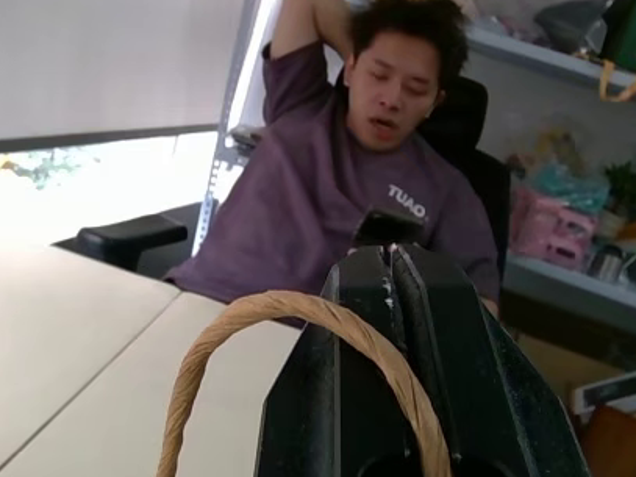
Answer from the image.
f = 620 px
### Next: depth of the spot at pixel (30, 413) minus depth of the spot at pixel (421, 382).
Options: 53.3cm | 36.6cm | 77.7cm | 113.3cm
36.6cm

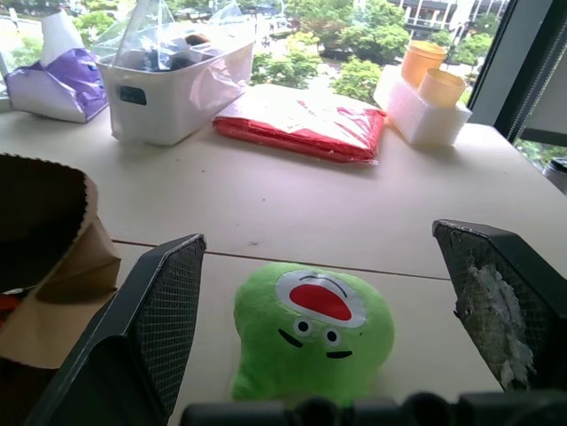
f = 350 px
### Next: depth of the spot at pixel (348, 177) minus depth of the spot at pixel (336, 335).
Options: 23.7cm | 12.7cm
23.7cm

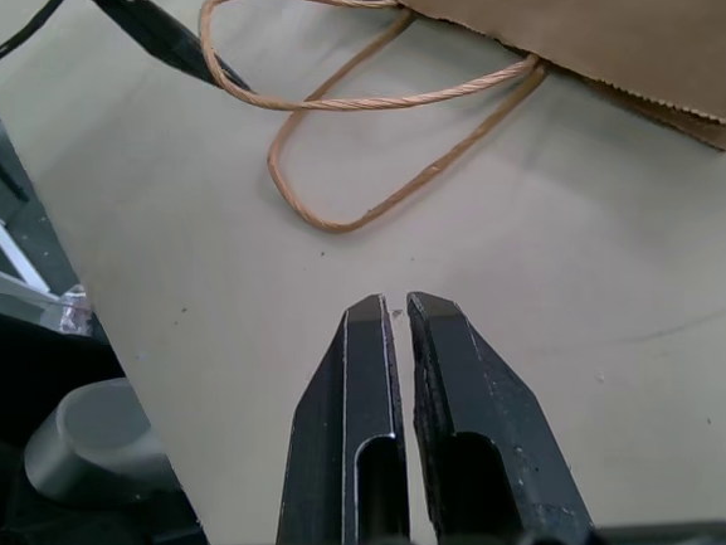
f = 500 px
### Next: depth of the spot at pixel (151, 476) minus depth of the spot at pixel (415, 135).
Options: 17.0cm | 48.3cm | 24.0cm | 34.1cm
17.0cm

